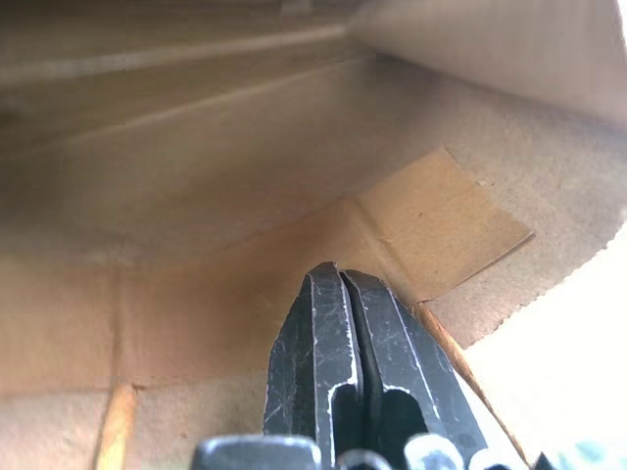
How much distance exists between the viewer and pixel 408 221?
0.383 feet

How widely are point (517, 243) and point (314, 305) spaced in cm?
6.6

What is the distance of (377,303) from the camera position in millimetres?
76

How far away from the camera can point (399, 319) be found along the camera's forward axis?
0.071 m

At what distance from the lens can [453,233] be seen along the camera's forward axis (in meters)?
0.110

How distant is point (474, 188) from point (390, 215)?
27mm

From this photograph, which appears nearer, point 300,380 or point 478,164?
point 300,380

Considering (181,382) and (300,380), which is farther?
(181,382)

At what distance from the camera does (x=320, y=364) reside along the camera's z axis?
61mm

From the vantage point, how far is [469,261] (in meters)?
0.103

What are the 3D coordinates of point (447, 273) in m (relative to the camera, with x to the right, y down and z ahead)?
(0.037, 0.010, 0.102)

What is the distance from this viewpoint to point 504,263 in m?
0.102

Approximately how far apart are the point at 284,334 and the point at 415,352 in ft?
0.086

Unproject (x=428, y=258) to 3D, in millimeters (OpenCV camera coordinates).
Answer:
(33, 7, 106)

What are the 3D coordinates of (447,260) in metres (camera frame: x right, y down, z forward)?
(0.038, 0.007, 0.105)

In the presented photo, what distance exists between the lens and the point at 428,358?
6.3 centimetres

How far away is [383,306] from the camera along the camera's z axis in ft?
0.243

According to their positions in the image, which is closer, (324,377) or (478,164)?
(324,377)
